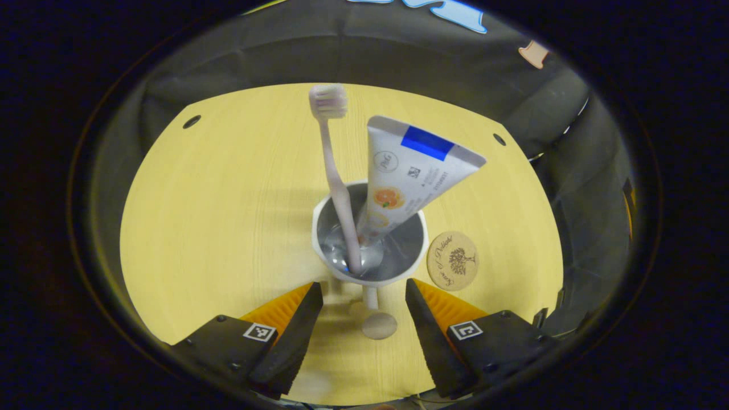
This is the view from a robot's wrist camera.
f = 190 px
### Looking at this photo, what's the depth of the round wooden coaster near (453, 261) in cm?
24.4 cm.

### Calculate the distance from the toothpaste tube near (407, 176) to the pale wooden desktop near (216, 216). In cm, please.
27.2 cm.

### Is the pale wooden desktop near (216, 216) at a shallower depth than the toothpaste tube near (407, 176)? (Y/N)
N.

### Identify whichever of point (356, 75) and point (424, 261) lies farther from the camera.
Point (356, 75).

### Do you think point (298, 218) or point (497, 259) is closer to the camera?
Point (298, 218).

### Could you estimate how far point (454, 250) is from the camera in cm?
25.3 cm.

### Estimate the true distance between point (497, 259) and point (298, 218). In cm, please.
35.6 cm.

